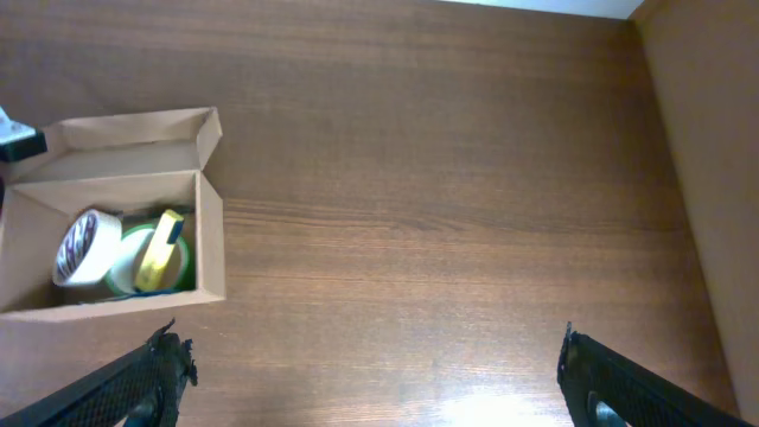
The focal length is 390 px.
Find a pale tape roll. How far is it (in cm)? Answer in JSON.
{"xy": [88, 250], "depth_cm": 41.0}
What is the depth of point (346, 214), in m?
0.534
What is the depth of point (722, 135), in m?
0.563
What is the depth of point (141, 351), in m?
0.079
